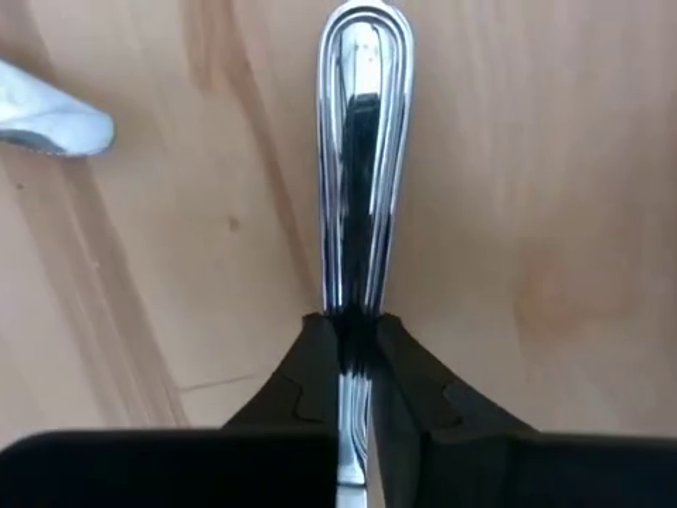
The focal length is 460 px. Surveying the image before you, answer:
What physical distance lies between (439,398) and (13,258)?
0.383 feet

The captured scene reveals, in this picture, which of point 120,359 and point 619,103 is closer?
point 619,103

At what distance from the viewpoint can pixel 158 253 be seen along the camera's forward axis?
0.377ft

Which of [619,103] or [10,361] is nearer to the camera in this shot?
[619,103]

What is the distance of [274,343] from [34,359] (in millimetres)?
72

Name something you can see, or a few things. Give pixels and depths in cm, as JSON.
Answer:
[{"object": "utensil handle", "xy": [358, 170], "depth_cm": 10.3}]

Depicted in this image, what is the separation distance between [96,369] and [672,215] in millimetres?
149

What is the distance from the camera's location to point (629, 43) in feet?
0.318

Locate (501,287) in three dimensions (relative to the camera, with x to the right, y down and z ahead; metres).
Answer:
(0.038, 0.008, 0.111)

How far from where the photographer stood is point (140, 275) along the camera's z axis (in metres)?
0.117

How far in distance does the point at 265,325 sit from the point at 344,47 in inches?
2.71

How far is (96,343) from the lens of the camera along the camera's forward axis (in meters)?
0.123

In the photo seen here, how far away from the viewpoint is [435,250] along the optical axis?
11.0cm

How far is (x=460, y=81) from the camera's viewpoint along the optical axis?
0.101 meters

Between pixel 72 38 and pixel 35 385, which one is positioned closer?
pixel 72 38

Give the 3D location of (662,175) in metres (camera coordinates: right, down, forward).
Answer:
(0.069, -0.017, 0.103)

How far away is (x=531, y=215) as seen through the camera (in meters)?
0.107

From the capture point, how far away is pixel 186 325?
0.392ft
